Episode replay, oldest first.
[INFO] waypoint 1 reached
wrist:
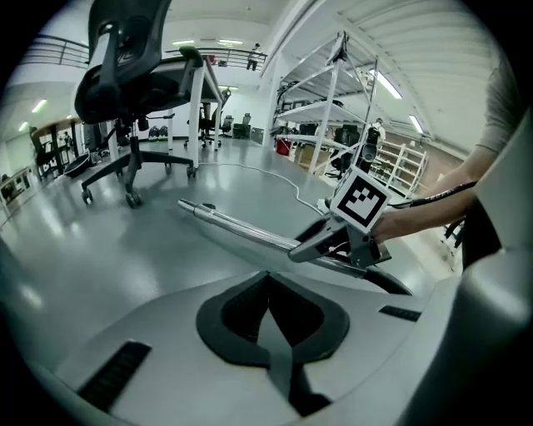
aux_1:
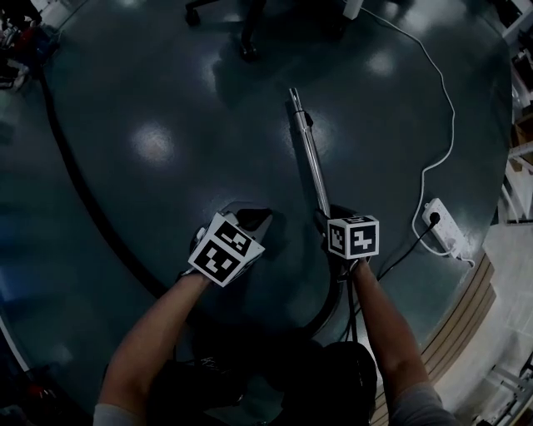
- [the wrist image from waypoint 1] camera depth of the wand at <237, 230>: 11.2 in
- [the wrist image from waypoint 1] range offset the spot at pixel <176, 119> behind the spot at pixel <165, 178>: 85.2 in
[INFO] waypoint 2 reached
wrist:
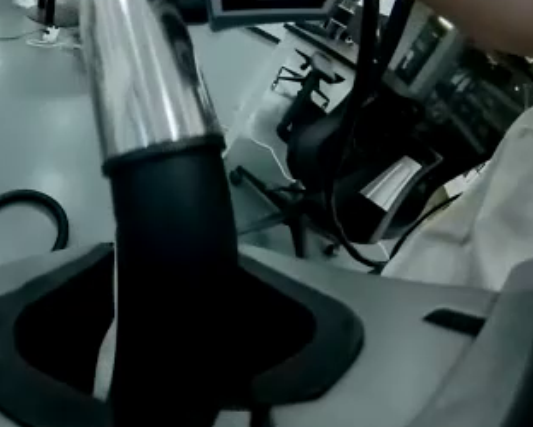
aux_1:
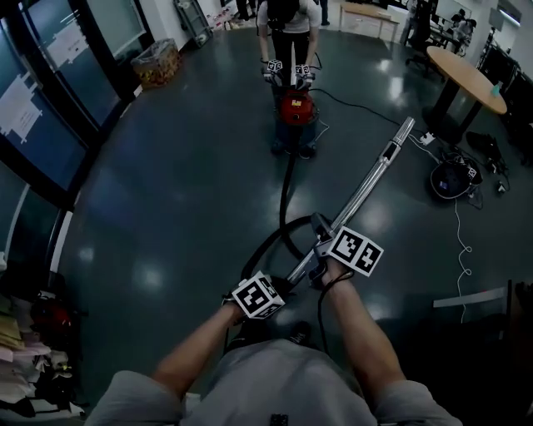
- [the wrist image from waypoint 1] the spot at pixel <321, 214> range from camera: 21.5 in
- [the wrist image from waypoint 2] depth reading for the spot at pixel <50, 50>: 41.7 in
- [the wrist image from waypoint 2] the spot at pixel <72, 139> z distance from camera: 36.4 in
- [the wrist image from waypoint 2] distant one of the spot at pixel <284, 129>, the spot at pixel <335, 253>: the spot at pixel <335, 253>
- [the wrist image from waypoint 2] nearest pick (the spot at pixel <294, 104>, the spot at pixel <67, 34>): the spot at pixel <294, 104>
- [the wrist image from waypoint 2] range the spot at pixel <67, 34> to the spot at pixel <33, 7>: 26.7 in
